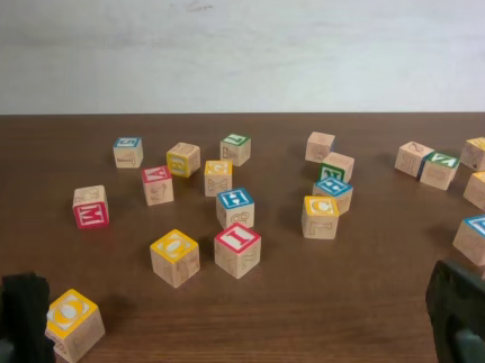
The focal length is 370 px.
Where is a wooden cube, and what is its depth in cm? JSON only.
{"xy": [237, 243], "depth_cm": 31.1}
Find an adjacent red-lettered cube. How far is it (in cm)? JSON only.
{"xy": [89, 196], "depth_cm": 37.5}
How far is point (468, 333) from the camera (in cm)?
7.6
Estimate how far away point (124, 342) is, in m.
0.266
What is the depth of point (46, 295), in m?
0.090
